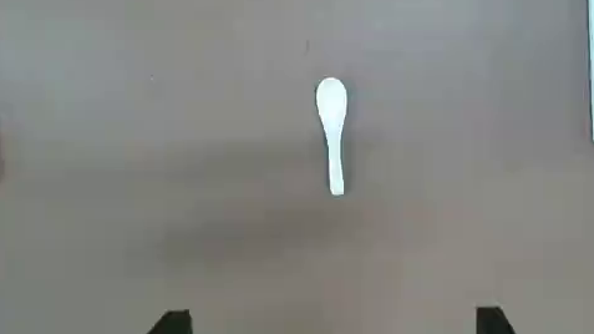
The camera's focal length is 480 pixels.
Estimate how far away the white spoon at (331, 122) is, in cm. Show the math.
True span ≈ 14.6 cm
Edges: (331, 77), (331, 193)
Span in the image = 193 − 77 = 116 px
Distance from the camera = focal length × true span / span in the image = 480 × 14.6 / 116 = 60.4 cm
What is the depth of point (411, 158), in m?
0.610
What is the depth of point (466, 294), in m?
0.640
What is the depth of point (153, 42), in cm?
58.5
